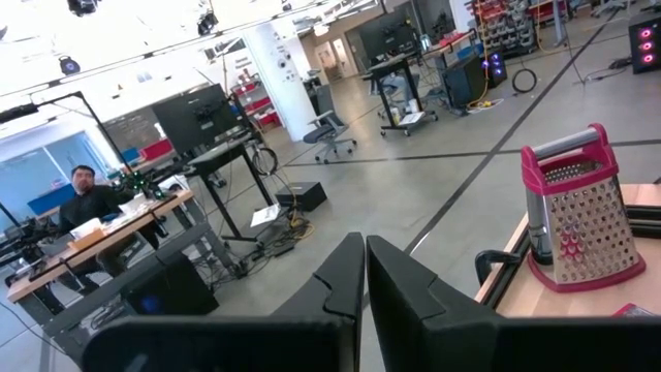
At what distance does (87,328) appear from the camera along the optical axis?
2456 mm

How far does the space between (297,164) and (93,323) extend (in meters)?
3.327

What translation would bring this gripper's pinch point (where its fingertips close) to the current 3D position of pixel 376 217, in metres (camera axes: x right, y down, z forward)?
(0.353, 0.221, 2.731)

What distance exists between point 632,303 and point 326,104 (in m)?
4.520

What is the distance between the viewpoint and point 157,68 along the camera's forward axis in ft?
16.014

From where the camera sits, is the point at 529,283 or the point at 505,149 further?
the point at 505,149

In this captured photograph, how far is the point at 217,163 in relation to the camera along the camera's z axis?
121.31 inches

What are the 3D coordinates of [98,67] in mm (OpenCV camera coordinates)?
(-3087, -1596, 4345)

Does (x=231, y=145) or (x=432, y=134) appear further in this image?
(x=432, y=134)

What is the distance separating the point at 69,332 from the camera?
7.582ft

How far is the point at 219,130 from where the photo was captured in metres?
3.024

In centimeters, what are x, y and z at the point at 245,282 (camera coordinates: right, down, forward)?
(-73.1, 77.4, 276.7)

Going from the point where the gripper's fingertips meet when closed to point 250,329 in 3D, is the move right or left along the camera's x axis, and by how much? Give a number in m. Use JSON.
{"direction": "left", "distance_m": 0.019}

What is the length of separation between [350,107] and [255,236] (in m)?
3.474

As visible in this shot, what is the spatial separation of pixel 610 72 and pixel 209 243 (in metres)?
4.395

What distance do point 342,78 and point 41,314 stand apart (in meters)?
5.220

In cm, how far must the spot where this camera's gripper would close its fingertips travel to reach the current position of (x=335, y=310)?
5.1

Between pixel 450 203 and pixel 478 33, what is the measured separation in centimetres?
332.1

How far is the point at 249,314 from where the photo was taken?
7.696 feet

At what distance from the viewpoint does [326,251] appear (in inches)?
105.64

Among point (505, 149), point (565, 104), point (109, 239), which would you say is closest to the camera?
point (109, 239)

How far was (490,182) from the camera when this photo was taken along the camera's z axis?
2.593 m

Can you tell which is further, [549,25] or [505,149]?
[549,25]

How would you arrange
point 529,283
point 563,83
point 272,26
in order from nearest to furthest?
1. point 529,283
2. point 563,83
3. point 272,26

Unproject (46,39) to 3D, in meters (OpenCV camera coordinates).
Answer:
(-3.489, -1.819, 4.030)

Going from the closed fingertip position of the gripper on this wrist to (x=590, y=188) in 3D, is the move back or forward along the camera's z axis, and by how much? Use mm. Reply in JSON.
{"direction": "forward", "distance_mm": 373}

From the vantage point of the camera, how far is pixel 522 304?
0.554 metres
